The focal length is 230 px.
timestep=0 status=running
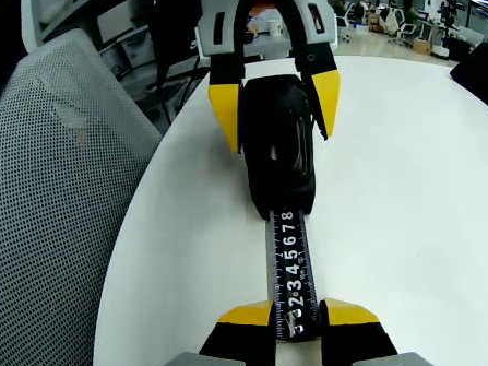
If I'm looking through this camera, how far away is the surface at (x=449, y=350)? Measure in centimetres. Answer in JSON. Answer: {"result_cm": 6.5}
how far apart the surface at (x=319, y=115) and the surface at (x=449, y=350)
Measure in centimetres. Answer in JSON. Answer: {"result_cm": 17.8}
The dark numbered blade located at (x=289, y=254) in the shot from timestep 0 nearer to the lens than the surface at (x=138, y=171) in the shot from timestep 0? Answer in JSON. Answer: {"result": true}
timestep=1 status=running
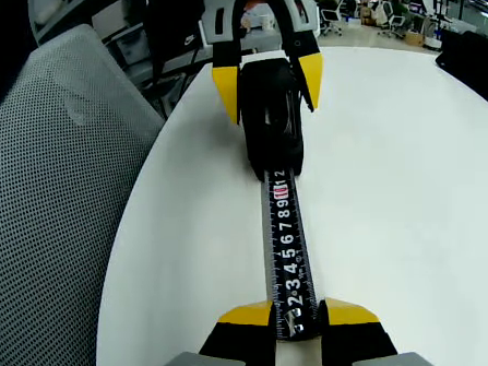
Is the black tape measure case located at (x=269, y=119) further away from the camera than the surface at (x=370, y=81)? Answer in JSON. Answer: {"result": false}
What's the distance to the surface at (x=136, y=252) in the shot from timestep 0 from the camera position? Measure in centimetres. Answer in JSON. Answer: {"result_cm": 17.2}
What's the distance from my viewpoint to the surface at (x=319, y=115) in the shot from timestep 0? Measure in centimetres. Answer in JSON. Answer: {"result_cm": 14.9}
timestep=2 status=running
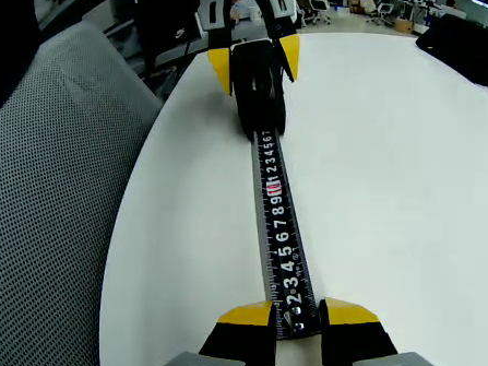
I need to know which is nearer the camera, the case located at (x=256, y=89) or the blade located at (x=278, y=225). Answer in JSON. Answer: {"result": "blade"}
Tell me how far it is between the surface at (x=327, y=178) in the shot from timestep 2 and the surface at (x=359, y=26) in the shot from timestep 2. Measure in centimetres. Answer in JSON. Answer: {"result_cm": 460.6}
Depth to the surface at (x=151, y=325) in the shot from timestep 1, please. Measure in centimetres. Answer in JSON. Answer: {"result_cm": 12.7}
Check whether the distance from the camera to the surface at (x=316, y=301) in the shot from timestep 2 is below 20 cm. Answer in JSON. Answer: {"result": true}
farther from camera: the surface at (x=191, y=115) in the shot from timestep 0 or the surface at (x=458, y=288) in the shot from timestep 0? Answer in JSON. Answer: {"result": "surface at (x=191, y=115) in the shot from timestep 0"}
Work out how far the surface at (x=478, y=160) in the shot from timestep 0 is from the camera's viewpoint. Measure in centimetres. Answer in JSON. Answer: {"result_cm": 15.4}
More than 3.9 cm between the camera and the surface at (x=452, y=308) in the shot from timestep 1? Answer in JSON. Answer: {"result": true}
